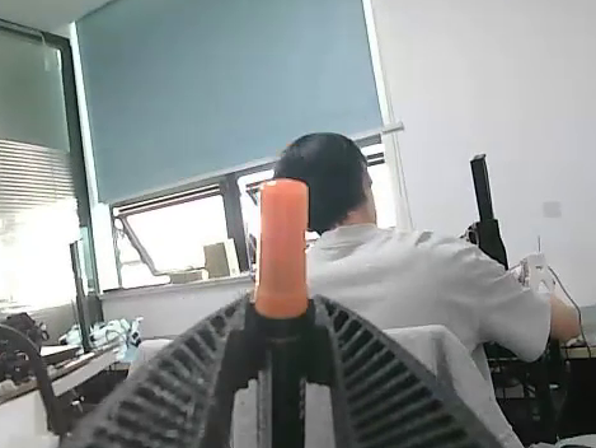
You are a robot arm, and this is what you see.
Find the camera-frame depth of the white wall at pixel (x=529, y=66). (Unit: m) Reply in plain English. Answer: 1.79 metres from the camera.
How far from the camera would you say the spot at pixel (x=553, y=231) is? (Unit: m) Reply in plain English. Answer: Around 1.76 metres.
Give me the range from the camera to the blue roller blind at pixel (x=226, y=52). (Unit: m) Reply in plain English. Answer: I'd say 2.54 metres.
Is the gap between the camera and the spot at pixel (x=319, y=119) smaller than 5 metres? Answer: Yes
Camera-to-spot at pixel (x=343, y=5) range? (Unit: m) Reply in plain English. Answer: The depth is 2.19 metres.
